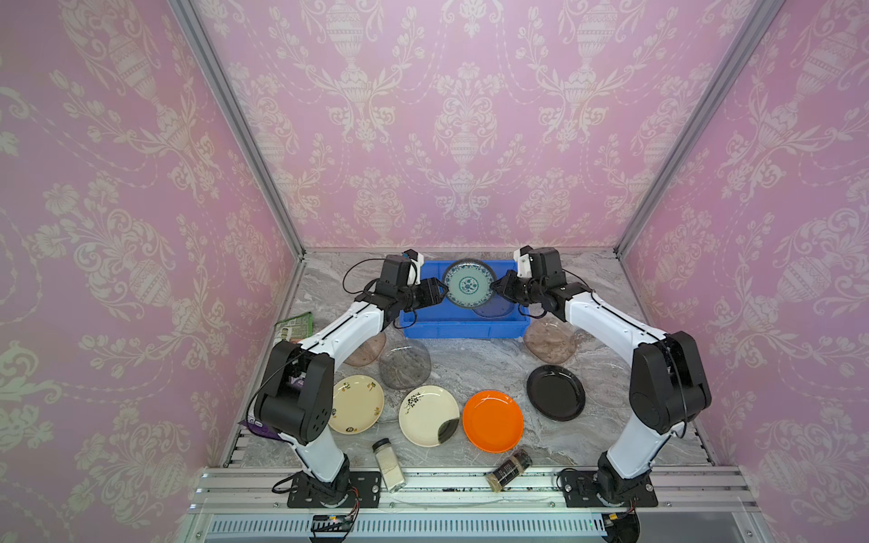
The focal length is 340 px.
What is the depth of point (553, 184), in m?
1.059
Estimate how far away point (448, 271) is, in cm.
93.9
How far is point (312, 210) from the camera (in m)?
1.143
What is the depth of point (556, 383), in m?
0.894
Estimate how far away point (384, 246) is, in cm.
127.3
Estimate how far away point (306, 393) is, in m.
0.471
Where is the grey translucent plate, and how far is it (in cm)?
(405, 363), 95.6 cm
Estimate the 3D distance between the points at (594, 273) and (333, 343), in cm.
95.8
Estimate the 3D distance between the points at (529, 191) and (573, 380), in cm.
58.8
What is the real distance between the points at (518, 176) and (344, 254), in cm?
66.7
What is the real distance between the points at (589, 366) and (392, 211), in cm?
78.1
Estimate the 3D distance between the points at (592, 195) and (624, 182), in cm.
9.7
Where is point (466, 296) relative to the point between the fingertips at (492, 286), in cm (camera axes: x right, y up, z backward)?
-7.1, -2.7, 0.5
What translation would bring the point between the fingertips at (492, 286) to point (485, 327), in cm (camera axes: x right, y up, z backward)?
-1.1, -12.0, -5.8
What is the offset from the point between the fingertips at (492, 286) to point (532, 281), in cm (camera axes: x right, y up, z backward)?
7.5, 1.3, 12.8
